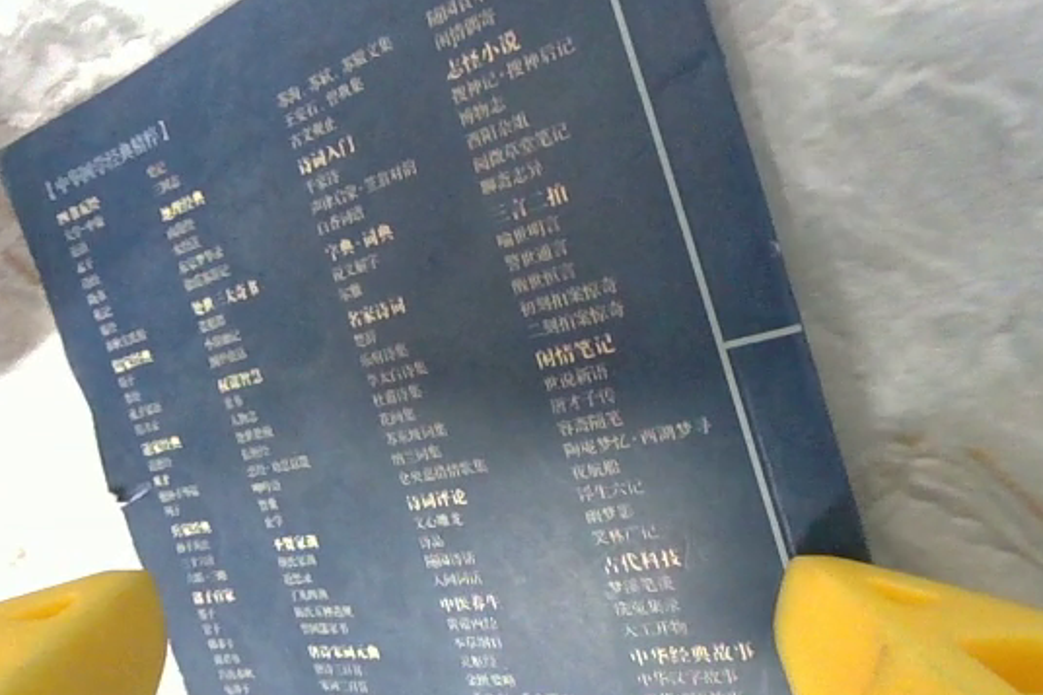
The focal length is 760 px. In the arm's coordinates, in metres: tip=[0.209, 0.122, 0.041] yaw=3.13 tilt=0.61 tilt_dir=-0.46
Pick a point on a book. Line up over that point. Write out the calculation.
Book: at (409, 261)
Spot straight below the gripper: (541, 535)
Error right in the image ≈ -0.021 m
Error up in the image ≈ 0.039 m
Image right, in the arm's axes = (cos(yaw), sin(yaw)) = (cos(3.13), sin(3.13)) = (-1.000, 0.012)
Image up, in the arm's axes = (-sin(yaw), cos(yaw)) = (-0.012, -1.000)
Move = error right × image right + error up × image up = -0.021 × (-1.000, 0.012) + 0.039 × (-0.012, -1.000) = (0.021, -0.039) m
New position = tip + move = (0.209, 0.122) + (0.021, -0.039) = (0.230, 0.083) m
Distance to move = √(0.021² + (-0.039)²) = 0.044 m
Lined up to begin with (within 0.02 m)? 0.044 ≥ 0.02, so no
